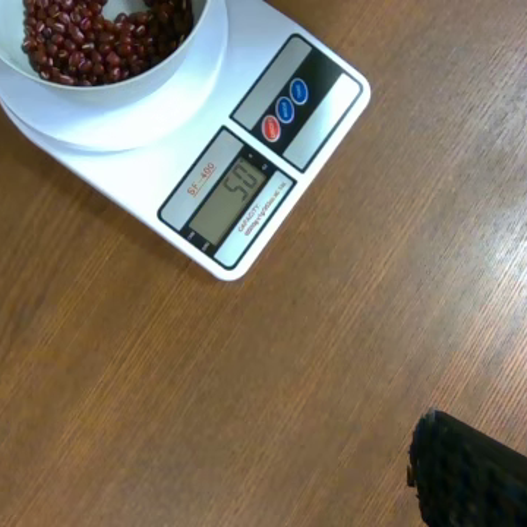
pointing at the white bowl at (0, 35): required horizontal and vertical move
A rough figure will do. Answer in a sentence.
It needs 10 centimeters left and 7 centimeters up.

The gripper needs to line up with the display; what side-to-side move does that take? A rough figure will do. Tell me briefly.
Roughly 3 centimeters right for the display.

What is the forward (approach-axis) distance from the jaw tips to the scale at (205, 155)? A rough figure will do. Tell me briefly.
About 21 centimeters along the axis.

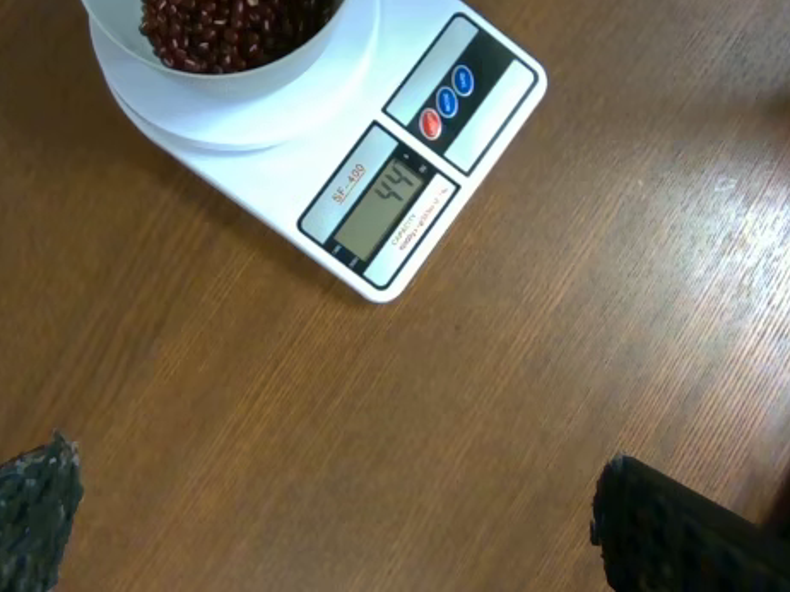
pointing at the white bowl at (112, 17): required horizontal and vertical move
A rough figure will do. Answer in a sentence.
It needs 10 centimeters left and 7 centimeters up.

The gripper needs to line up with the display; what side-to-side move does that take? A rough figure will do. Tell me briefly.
Roughly 2 centimeters right for the display.

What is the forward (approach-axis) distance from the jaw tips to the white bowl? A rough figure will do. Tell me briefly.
About 19 centimeters along the axis.

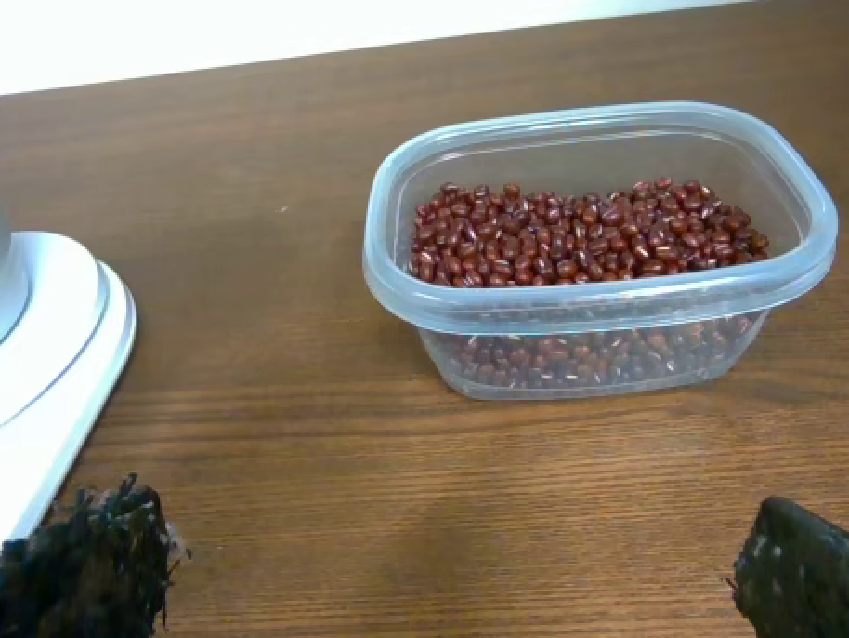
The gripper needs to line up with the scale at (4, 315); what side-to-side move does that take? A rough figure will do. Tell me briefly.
Roughly 19 centimeters left for the scale.

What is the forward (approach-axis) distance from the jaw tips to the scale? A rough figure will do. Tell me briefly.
About 15 centimeters along the axis.

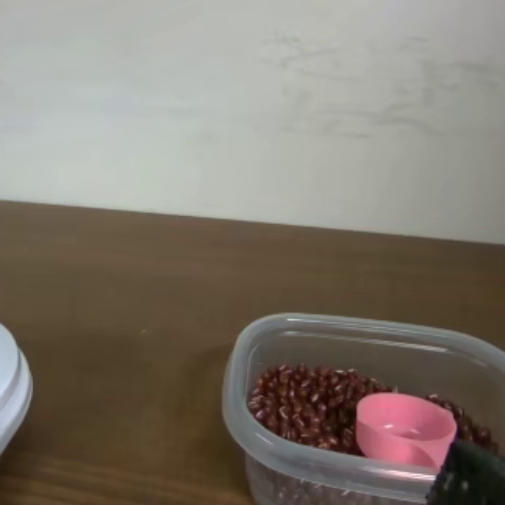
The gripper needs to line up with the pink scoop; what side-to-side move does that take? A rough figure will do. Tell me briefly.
Roughly 11 centimeters right for the pink scoop.

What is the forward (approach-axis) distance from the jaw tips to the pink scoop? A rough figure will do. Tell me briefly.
About 13 centimeters along the axis.

